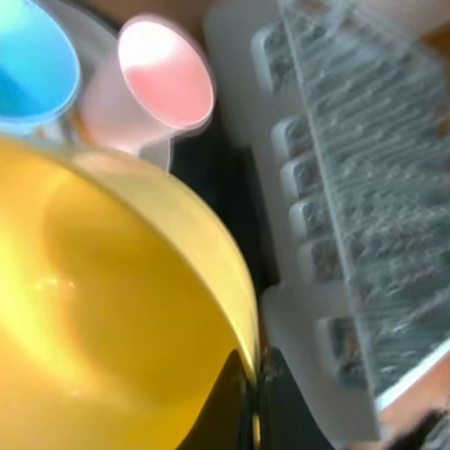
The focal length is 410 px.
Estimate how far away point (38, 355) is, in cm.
13.3
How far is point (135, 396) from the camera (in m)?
0.136
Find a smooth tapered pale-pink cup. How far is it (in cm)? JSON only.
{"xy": [160, 73], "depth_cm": 29.9}
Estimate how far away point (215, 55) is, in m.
0.445
